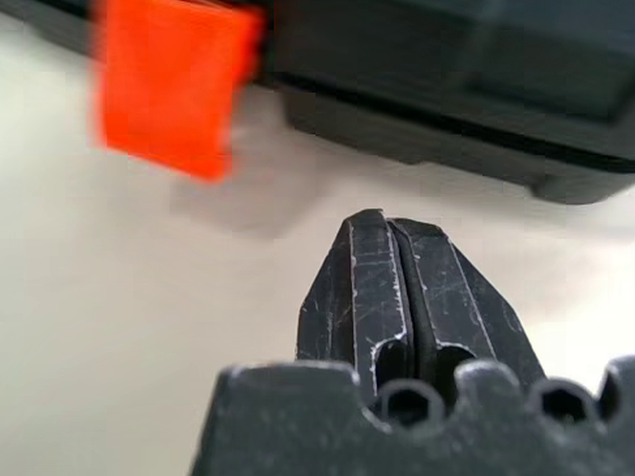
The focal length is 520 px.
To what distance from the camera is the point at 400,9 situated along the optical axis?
0.307 ft

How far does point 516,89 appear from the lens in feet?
0.34

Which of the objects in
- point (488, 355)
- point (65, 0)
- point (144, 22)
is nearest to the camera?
point (488, 355)

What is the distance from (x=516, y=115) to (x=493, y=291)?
0.173 feet

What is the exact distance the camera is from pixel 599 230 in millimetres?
144

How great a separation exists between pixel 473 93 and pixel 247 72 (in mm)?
50

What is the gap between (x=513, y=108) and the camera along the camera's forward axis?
0.352 feet

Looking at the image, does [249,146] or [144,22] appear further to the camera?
[249,146]

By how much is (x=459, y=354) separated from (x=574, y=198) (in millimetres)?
98

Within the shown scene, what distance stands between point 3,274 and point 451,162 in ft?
0.39

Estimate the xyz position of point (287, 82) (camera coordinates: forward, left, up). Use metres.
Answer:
(0.120, 0.007, 0.036)

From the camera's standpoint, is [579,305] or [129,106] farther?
[579,305]

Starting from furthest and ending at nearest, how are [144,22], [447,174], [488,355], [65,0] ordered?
1. [447,174]
2. [65,0]
3. [144,22]
4. [488,355]

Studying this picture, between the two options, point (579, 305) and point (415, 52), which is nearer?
point (415, 52)

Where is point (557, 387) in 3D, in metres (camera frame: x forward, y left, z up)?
(0.052, -0.025, -0.015)

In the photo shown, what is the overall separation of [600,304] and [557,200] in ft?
0.10

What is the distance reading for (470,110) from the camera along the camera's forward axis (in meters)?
0.11

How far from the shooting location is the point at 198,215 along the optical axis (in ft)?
0.47

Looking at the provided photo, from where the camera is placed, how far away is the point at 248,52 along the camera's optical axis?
111 millimetres

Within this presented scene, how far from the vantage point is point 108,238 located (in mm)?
142

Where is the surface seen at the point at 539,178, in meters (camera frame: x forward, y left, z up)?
(0.132, -0.058, 0.016)

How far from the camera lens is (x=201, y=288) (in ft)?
0.45

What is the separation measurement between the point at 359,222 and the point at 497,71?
0.04 meters
